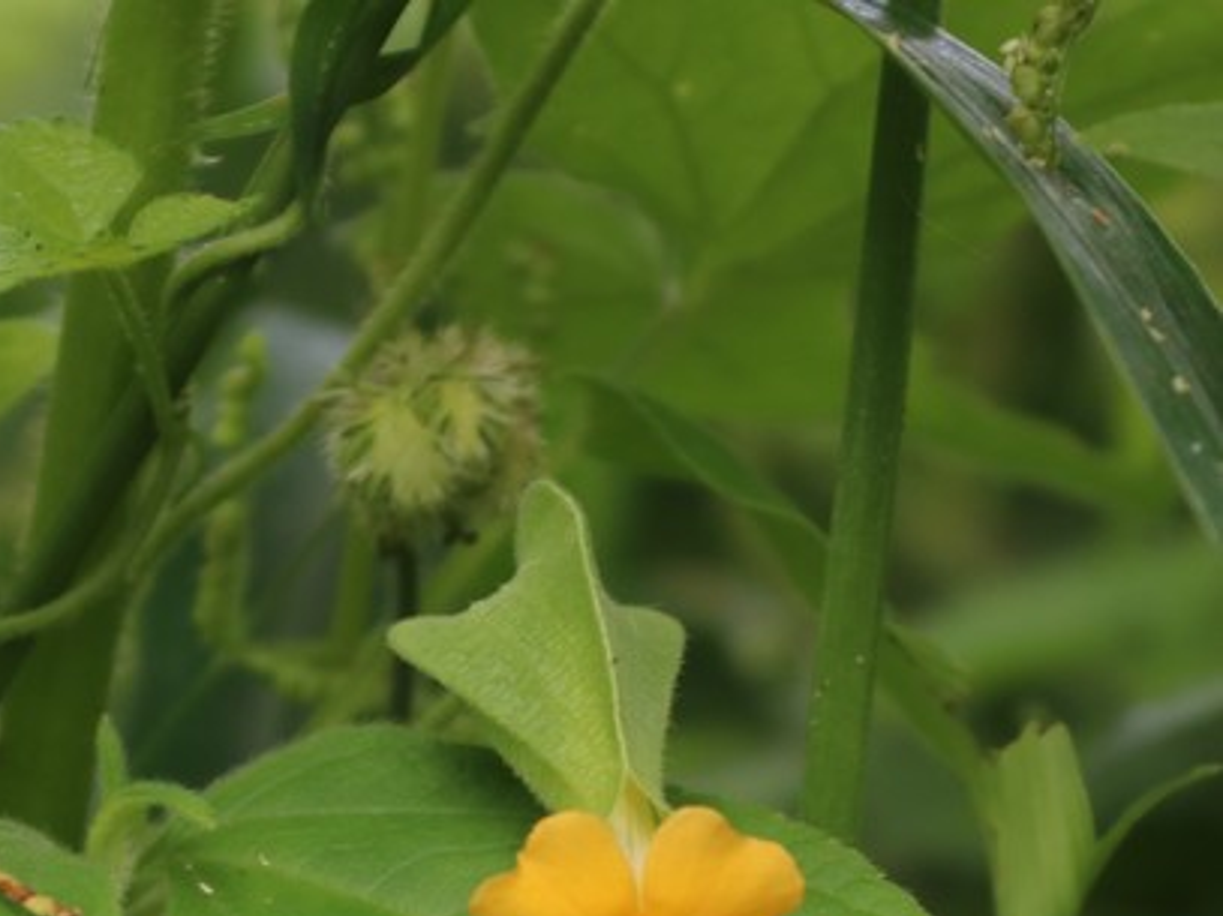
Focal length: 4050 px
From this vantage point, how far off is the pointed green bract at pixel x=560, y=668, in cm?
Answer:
Somewhere near 36.4 cm.
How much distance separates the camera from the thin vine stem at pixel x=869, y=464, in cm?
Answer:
I'd say 37.7 cm.
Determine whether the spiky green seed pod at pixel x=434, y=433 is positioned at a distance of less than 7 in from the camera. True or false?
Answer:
False.
